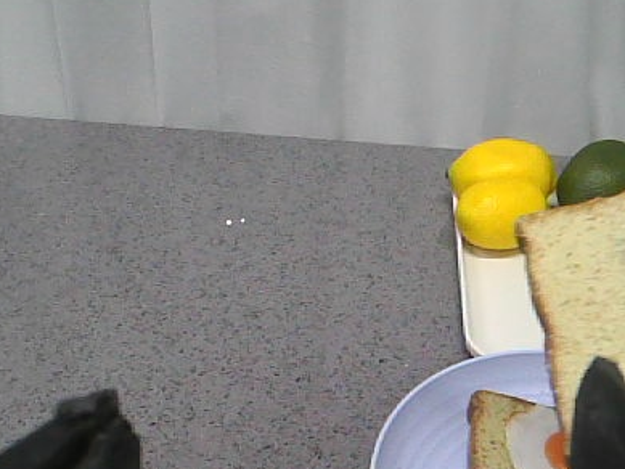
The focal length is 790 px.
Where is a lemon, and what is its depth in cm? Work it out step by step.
Position in the image: (490, 207)
Edges: (501, 179), (501, 249)
Span in the image = 249 - 179 = 70 px
Actual span: about 5.5 cm
Distance = focal length * actual span / span in the image = 790 * 5.5 / 70 = 62.1 cm
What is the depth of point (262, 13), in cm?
72.4
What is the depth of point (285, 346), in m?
0.514
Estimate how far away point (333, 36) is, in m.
0.736
